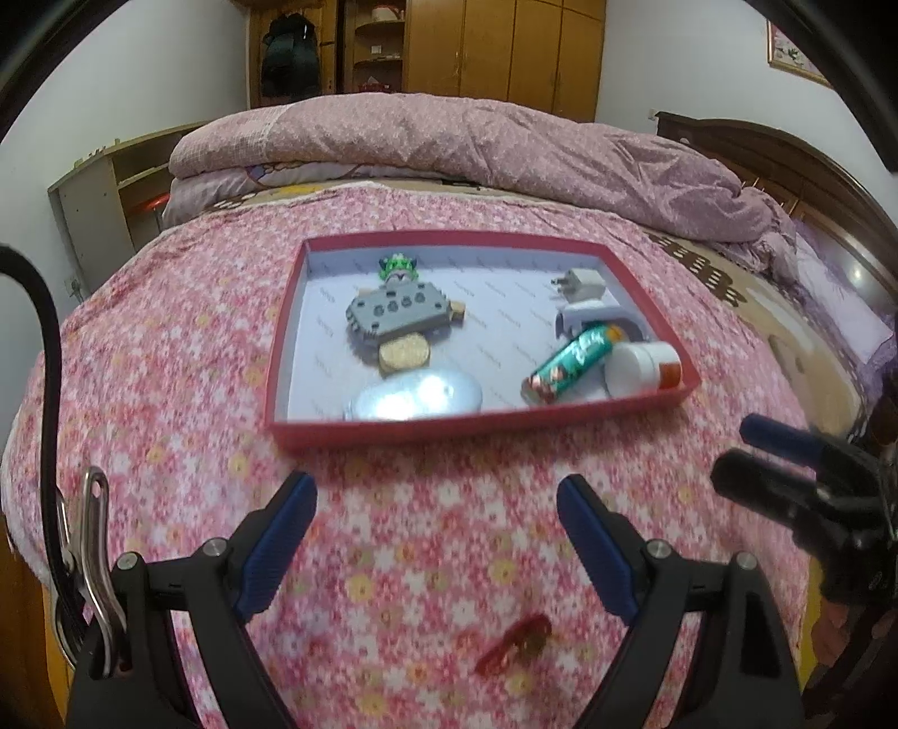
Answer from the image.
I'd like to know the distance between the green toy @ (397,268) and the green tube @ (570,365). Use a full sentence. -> The straight-line distance between the green toy and the green tube is 14.1 cm.
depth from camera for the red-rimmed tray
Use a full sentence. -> Looking through the camera, the red-rimmed tray is about 18.0 cm away.
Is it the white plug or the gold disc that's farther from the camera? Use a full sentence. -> Of the white plug and the gold disc, the one with the larger depth is the white plug.
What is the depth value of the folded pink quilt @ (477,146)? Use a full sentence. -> The distance between the lens and the folded pink quilt is 59.0 cm.
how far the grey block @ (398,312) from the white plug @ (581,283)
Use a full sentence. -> Measured in 3D, the distance from the grey block to the white plug is 14.8 cm.
